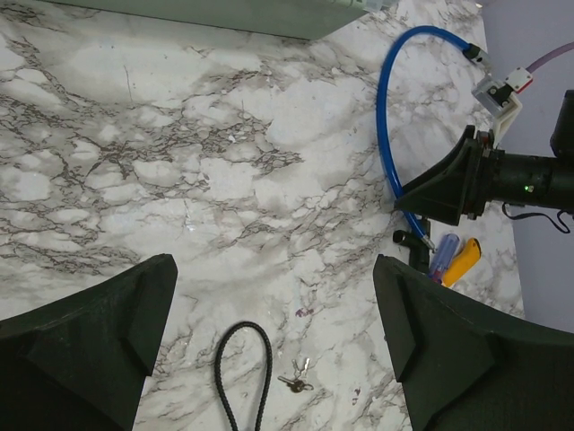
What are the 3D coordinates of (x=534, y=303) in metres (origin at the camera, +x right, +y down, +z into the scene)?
(0.523, 0.179, 0.743)

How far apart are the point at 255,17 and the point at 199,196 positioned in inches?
7.19

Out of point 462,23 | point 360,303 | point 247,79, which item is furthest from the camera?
point 462,23

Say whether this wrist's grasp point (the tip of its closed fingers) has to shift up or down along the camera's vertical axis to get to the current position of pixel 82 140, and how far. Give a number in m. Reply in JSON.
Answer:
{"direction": "up", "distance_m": 0.081}

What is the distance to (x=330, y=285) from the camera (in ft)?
1.36

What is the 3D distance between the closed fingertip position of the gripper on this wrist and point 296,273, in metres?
0.24

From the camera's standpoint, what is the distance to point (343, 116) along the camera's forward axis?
45.3 centimetres

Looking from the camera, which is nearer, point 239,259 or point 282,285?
point 239,259

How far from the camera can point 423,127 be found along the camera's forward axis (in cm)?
56.5

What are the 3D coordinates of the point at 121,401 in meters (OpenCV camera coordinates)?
(-0.051, 0.055, 0.105)

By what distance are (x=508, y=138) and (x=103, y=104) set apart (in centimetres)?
78.2

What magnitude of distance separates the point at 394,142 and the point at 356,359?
304 millimetres

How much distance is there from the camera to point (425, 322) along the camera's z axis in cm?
10.0

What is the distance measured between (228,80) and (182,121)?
0.231 ft

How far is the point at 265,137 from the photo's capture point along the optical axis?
1.234ft

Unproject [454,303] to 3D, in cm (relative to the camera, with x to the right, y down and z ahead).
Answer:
(4.3, 2.2, 9.1)

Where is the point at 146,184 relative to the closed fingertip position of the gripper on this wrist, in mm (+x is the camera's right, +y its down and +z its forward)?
(-115, -49, 149)

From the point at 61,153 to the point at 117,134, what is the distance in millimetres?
44

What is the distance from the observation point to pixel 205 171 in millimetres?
332

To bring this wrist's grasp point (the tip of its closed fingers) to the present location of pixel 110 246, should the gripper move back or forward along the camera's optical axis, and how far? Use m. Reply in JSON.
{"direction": "forward", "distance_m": 0.128}

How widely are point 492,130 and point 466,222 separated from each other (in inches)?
10.51

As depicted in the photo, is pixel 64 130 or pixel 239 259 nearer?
pixel 64 130

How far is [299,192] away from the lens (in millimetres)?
397

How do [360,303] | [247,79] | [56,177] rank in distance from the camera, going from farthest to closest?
[360,303] > [247,79] > [56,177]

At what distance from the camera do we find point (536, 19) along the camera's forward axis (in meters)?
0.69

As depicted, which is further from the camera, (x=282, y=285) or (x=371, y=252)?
(x=371, y=252)

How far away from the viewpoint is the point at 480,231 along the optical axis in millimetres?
649
